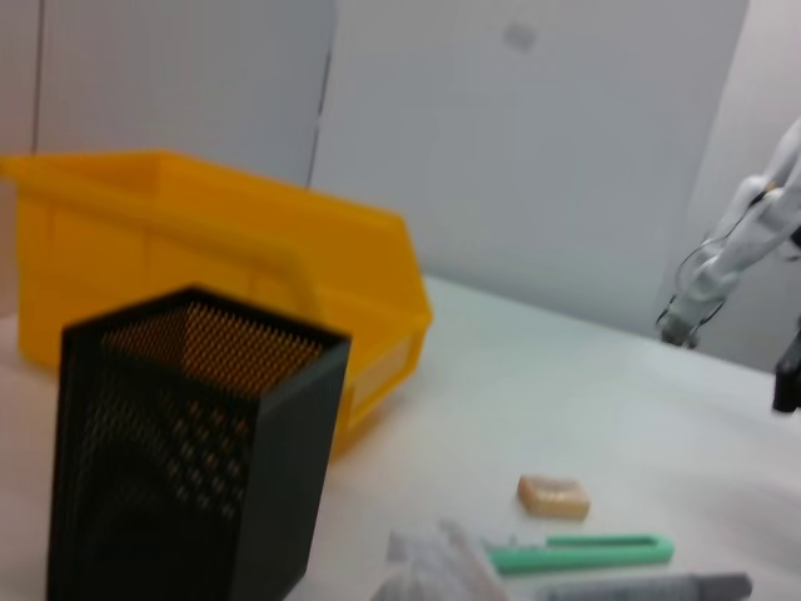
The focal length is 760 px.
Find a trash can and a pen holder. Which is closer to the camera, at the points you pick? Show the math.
Trash can: pixel (224, 263), depth ≈ 38.0 cm
Pen holder: pixel (189, 463), depth ≈ 23.9 cm
Depths: 23.9 < 38.0
Answer: pen holder
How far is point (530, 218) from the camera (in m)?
0.814
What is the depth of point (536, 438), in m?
0.491
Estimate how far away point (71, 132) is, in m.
0.528
